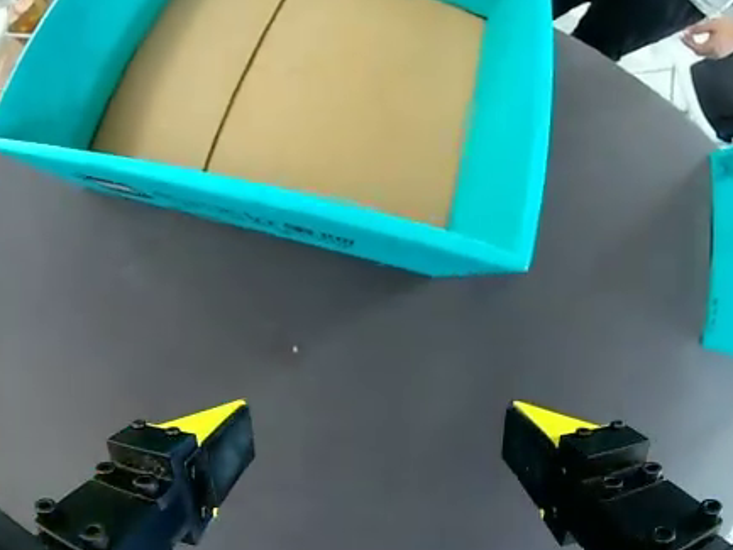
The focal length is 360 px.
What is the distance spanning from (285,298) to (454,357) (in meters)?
0.15

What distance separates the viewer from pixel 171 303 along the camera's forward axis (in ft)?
0.91

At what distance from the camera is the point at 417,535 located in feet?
0.97

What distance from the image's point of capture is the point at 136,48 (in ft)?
0.87

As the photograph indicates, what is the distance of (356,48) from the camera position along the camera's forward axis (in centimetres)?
28.8

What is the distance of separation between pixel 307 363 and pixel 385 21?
1.083 ft

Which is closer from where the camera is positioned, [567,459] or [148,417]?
[567,459]

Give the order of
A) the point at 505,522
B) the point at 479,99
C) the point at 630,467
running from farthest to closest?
the point at 505,522, the point at 479,99, the point at 630,467

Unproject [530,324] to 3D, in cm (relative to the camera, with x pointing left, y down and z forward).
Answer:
(-15.1, 4.6, 30.4)

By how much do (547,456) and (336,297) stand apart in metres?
0.23

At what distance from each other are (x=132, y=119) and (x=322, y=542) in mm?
457

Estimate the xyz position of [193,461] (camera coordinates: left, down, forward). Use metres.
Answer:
(0.043, 0.045, 0.072)

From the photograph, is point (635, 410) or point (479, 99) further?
point (635, 410)

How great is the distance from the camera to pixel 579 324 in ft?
1.01

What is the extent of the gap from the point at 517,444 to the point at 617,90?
448 millimetres

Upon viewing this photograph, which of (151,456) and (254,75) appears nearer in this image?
(151,456)

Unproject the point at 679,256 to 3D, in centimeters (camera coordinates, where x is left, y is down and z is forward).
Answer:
(-39.6, -2.3, 32.5)

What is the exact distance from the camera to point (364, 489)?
29.1cm

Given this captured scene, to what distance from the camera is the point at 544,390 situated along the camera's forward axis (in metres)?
0.30

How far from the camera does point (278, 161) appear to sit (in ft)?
0.92

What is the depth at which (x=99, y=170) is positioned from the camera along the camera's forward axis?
0.15 meters

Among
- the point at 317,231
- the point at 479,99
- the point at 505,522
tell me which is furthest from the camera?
the point at 505,522

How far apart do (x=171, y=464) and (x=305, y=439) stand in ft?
0.81
